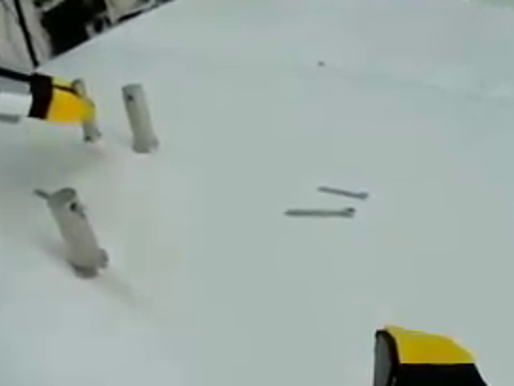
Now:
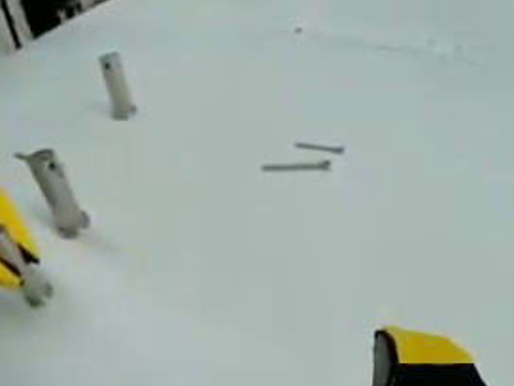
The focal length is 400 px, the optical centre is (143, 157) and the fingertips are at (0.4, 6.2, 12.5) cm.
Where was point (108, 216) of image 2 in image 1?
[125, 254]
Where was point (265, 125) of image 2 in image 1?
[286, 164]
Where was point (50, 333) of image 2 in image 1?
[61, 370]
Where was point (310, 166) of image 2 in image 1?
[333, 213]
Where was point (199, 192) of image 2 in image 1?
[220, 235]
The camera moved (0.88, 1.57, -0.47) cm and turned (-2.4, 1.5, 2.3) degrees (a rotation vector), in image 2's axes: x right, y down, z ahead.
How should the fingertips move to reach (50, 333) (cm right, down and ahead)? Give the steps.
Match in image 1: (61, 370)
Lens distortion: too large to triangulate
Depth ≈ 21.5 cm
Right of the camera ≈ -5.5 cm
Down from the camera ≈ 10.4 cm
From the fingertips = (right, down, depth) - fingertips = (-5.5, 10.4, 21.5) - (0.4, 6.2, 12.5) = (-5.9, 4.2, 9.0) cm
Between the fingers? no
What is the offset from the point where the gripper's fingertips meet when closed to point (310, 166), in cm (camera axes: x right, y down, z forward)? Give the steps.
Match in image 1: (333, 213)
Lens distortion: too large to triangulate
Depth ≈ 27.8 cm
Right of the camera ≈ 12.4 cm
Down from the camera ≈ 0.7 cm
From the fingertips = (right, down, depth) - fingertips = (12.4, 0.7, 27.8) - (0.4, 6.2, 12.5) = (12.0, -5.5, 15.3) cm
Between the fingers? no
